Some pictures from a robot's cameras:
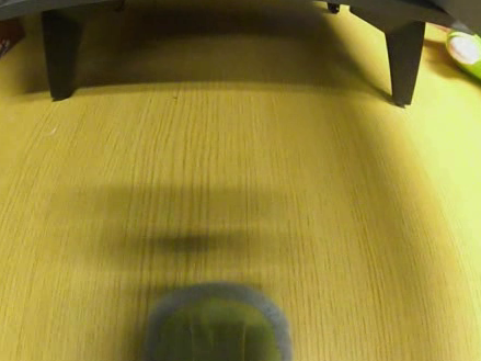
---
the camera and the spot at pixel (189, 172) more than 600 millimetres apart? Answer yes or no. no
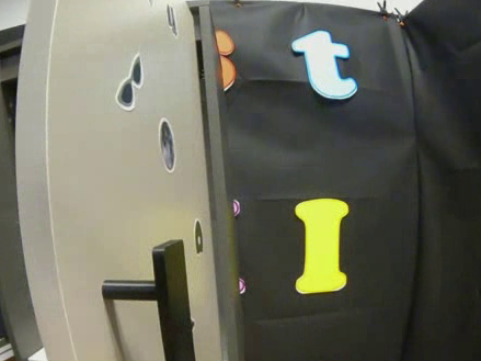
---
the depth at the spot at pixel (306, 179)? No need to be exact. 1077 millimetres
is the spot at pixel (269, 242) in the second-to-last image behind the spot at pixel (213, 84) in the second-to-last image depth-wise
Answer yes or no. no
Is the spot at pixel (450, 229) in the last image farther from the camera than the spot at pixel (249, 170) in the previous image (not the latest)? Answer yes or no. yes
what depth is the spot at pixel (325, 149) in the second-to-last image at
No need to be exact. 270 millimetres
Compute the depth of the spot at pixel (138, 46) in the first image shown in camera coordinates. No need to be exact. 358 millimetres
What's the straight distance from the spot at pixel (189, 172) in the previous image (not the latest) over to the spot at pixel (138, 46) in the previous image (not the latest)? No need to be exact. 210 millimetres
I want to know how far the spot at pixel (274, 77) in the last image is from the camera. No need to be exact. 1088 millimetres
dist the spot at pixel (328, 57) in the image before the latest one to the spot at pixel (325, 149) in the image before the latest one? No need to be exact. 156 millimetres
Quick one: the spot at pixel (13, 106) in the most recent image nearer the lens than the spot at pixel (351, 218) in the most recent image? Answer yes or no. yes
